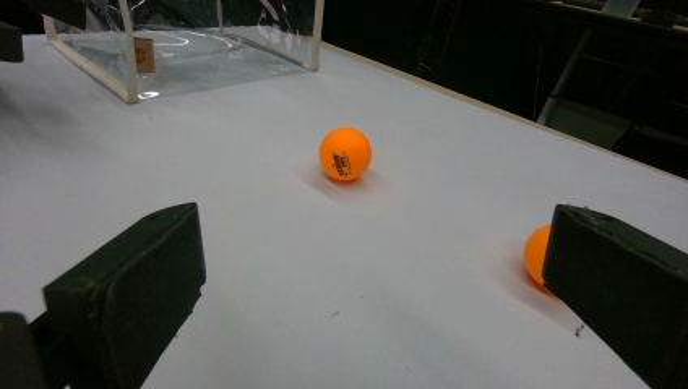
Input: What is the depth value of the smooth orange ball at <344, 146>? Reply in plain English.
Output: Estimated at 25.3 centimetres.
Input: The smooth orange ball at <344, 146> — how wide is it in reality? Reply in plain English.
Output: About 3.7 centimetres, judging by the image.
